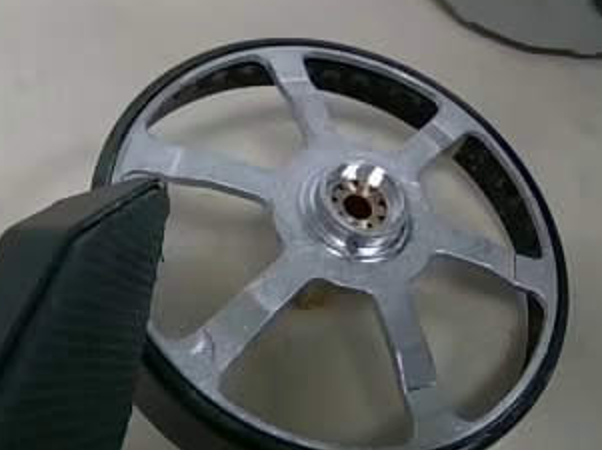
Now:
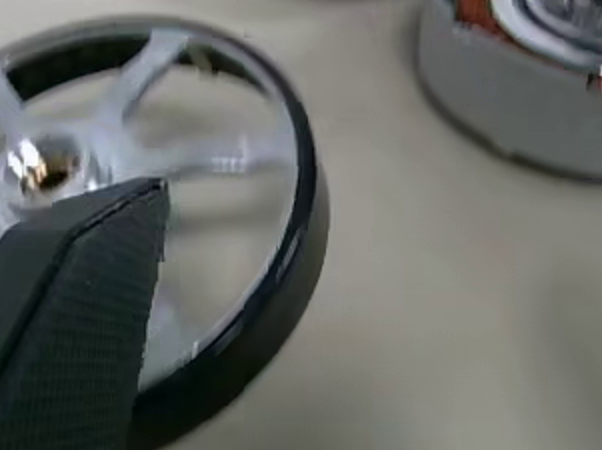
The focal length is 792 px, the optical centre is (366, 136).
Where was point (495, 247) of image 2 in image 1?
hidden
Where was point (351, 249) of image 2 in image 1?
hidden
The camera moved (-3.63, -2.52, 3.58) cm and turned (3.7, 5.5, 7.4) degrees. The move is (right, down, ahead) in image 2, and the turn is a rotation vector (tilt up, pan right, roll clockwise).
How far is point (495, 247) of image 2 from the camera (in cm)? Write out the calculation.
In image 1: hidden, so can't triangulate
Depth ≈ 15.7 cm
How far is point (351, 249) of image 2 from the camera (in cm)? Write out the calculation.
In image 1: hidden, so can't triangulate
Depth ≈ 15.4 cm
